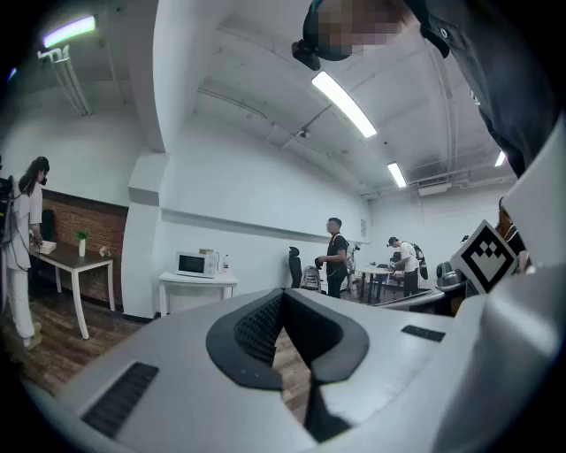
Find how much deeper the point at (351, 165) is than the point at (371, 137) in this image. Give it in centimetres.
90

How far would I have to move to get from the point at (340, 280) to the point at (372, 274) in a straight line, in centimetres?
122

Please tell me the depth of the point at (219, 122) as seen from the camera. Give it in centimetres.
182

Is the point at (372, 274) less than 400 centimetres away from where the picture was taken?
Yes.

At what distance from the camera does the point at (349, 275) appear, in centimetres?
188

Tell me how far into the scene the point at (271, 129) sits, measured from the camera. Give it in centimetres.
207

